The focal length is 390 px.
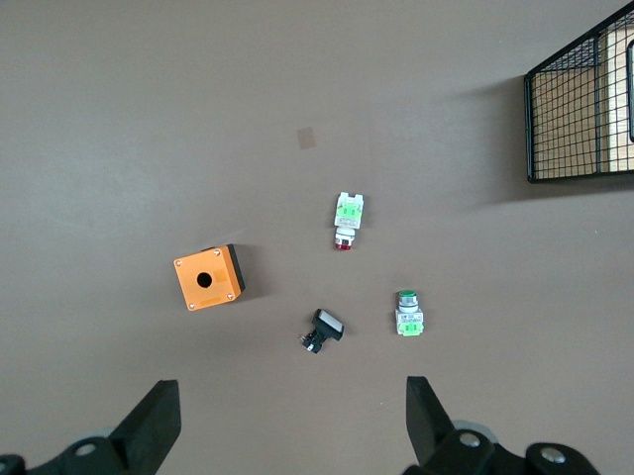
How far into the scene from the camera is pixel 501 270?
1.906ft

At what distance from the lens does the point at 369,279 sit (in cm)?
59.1

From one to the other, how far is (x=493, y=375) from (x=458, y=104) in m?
0.420

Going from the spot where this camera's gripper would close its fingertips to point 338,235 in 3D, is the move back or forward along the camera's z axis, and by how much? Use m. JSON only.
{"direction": "forward", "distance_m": 0.396}

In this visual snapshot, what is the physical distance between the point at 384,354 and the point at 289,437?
0.691 feet

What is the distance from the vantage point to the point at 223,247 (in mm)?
541

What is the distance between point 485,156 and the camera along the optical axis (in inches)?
22.15

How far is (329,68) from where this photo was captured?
0.557 m

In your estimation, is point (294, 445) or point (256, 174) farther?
point (294, 445)

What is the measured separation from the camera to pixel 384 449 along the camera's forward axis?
62.3 cm

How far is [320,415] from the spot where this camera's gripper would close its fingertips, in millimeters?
506

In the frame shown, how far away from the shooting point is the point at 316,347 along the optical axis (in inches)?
23.31

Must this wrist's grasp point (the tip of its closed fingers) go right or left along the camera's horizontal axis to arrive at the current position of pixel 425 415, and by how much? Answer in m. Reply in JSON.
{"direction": "right", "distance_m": 0.044}

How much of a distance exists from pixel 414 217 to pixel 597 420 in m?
0.436

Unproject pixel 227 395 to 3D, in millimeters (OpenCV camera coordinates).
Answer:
(-151, 250, 623)

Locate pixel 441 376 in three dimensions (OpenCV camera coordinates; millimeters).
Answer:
(192, 213, 604)

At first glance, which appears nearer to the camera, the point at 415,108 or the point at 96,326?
the point at 415,108

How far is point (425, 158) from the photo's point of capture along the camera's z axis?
1.860 ft

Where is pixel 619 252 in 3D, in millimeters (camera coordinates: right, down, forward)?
(448, 17, 569)

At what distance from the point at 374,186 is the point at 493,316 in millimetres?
272

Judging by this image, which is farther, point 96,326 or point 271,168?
point 96,326

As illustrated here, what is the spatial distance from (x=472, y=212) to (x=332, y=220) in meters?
0.209

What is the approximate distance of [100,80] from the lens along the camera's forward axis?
573mm

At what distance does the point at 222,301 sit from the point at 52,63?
1.452 ft

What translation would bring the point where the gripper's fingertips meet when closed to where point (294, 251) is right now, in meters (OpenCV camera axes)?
(-0.029, -0.047, 0.427)
